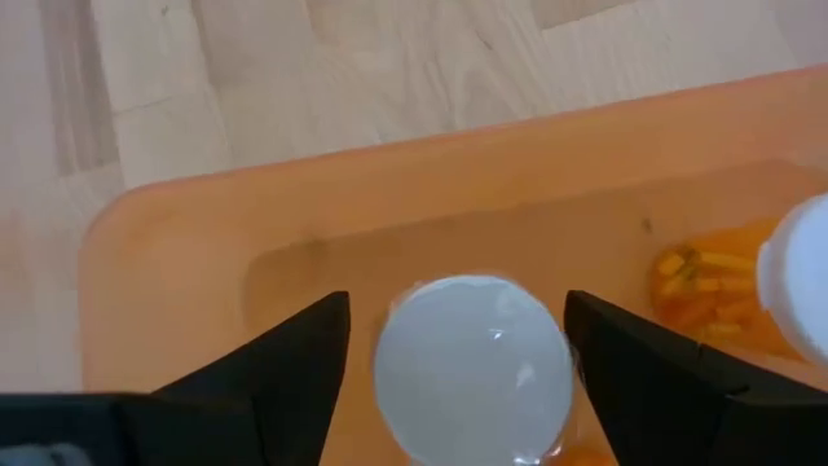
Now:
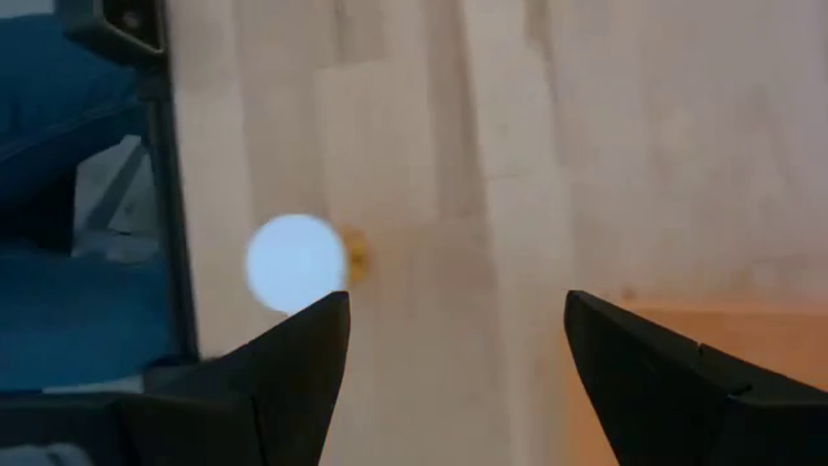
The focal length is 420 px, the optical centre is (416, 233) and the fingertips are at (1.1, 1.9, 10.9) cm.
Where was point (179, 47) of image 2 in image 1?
out of view
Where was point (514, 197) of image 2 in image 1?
[154, 131]
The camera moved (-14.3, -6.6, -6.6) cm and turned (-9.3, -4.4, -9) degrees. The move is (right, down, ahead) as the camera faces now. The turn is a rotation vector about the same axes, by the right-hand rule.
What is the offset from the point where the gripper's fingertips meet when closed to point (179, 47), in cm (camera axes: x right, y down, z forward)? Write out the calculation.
Match in image 1: out of view, so can't triangulate
Depth ≈ 26.3 cm
Right of the camera ≈ -15.1 cm
Down from the camera ≈ -11.8 cm
From the fingertips = (right, down, depth) − fingertips = (-15.1, -11.8, 26.3) − (1.1, 1.9, 10.9) = (-16.2, -13.7, 15.4) cm
Would closing now pinch that exact spot? no
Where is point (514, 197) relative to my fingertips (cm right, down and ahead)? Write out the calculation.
Match in image 1: (154, 131)
Lens distortion: small
Without the rotation = (154, 131) rotated by (9.3, 4.4, 9) degrees = (207, 23)
Parallax in x = 207 − 514 = -307 px
Pixels from centre = 207 − 416 = -209 px
Depth = (focal length × move right − pixels from centre × move ahead) / parallax = (420 × (-14.3) − (-209) × (-6.6)) / (-307) = (-6006 − 1379.4) / (-307) = -7385.4 / (-307) = 24.1 cm
Right of the camera = (x − centre x) × depth / focal length = (514 − 416) × 24.1 / 420 = 5.6 cm
Down from the camera = (y − centre y) × depth / focal length = (197 − 233) × 24.1 / 420 = -2.1 cm
From the fingertips = (right, down, depth) − fingertips = (5.6, -2.1, 24.1) − (1.1, 1.9, 10.9) = (4.5, -4.0, 13.2) cm
Would closing now pinch that exact spot? no
